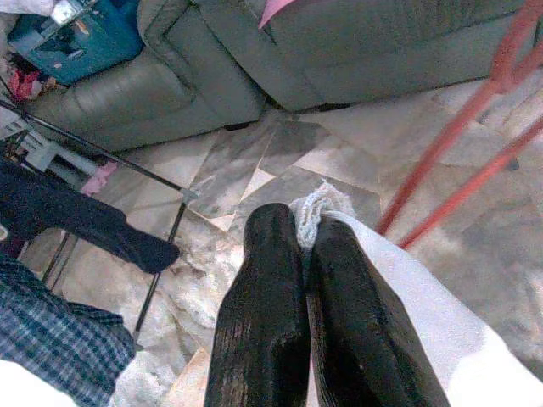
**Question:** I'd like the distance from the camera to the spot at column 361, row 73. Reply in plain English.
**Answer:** Roughly 93.6 cm.

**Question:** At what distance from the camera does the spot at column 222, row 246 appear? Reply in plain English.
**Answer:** Around 110.3 cm.

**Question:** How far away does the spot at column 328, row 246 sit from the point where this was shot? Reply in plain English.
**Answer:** Around 7.4 cm.

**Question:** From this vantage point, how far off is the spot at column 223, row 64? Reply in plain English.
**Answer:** 107.2 cm, roughly.

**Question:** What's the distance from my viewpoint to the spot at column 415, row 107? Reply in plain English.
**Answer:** Maybe 98.7 cm.

